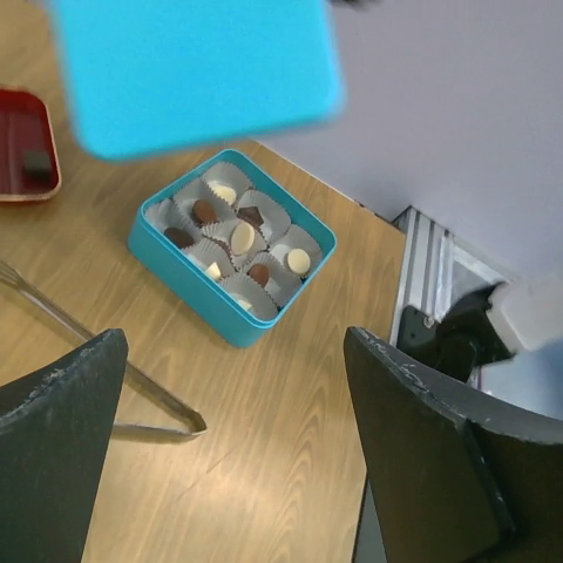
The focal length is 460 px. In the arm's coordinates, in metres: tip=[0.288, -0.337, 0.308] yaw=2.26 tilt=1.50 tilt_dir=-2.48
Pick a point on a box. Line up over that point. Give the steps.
Box: at (188, 287)
Going straight down, the gripper lands at: (108, 498)
Gap right in the image ≈ 0.046 m
Gap up in the image ≈ 0.202 m
Image right, in the arm's axes = (cos(yaw), sin(yaw)) = (cos(2.26), sin(2.26)) = (-0.636, 0.772)
Image up, in the arm's axes = (-sin(yaw), cos(yaw)) = (-0.772, -0.636)
Move = gap right · image right + gap up · image up = 0.046 · (-0.636, 0.772) + 0.202 · (-0.772, -0.636) = (-0.185, -0.093) m
Target = tip + move = (0.288, -0.337) + (-0.185, -0.093) = (0.103, -0.430) m
Length of the move = √((-0.185)² + (-0.093)²) = 0.207 m
Lined up before the move (within 0.02 m)? 0.207 ≥ 0.02, so no
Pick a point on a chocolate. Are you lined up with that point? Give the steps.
Chocolate: at (237, 235)
Going straight down, the gripper lands at: (108, 498)
Gap right in the image ≈ 0.097 m
Gap up in the image ≈ 0.281 m
Image right, in the arm's axes = (cos(yaw), sin(yaw)) = (cos(2.26), sin(2.26)) = (-0.636, 0.772)
Image up, in the arm's axes = (-sin(yaw), cos(yaw)) = (-0.772, -0.636)
Move = gap right · image right + gap up · image up = 0.097 · (-0.636, 0.772) + 0.281 · (-0.772, -0.636) = (-0.279, -0.104) m
Target = tip + move = (0.288, -0.337) + (-0.279, -0.104) = (0.009, -0.441) m
Length of the move = √((-0.279)² + (-0.104)²) = 0.298 m
Lined up (within 0.02 m)? 0.298 ≥ 0.02, so no
